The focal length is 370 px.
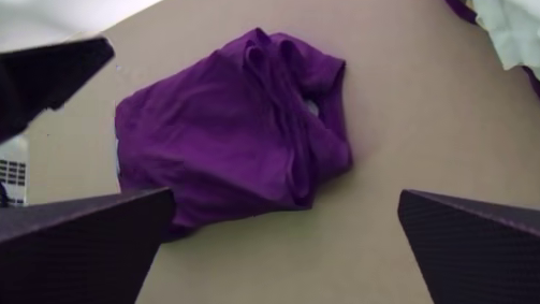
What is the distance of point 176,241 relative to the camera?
0.487m

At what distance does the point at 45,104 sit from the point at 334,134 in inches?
10.14

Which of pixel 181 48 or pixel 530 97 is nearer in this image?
pixel 530 97

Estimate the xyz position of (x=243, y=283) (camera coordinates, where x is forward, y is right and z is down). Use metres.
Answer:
(0.428, -0.033, 0.160)

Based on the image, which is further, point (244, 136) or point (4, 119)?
point (244, 136)

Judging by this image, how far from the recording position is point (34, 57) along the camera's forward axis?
0.199 metres

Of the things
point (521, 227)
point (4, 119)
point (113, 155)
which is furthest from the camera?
point (113, 155)

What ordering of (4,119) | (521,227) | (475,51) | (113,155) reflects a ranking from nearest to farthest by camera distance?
(521,227) → (4,119) → (475,51) → (113,155)

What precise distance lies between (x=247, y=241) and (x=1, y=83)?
0.318 m

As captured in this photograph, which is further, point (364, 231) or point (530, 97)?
point (364, 231)

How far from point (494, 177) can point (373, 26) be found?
20.6cm

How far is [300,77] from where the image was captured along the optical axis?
1.217 ft

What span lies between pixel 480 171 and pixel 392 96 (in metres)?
0.119

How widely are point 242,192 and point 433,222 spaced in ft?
0.963

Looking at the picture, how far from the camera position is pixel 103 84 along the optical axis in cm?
61.6

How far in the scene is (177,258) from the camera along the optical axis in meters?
0.483

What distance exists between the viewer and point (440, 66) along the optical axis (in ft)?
1.101

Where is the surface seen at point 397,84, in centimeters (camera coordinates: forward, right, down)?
(35.8, 13.1, -6.8)

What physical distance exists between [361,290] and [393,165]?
5.27 inches

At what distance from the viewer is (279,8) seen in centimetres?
44.0

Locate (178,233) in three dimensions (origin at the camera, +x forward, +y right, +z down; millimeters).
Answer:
(470, -120, 109)

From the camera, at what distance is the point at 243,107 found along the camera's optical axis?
0.376m

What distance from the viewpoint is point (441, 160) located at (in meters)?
0.330
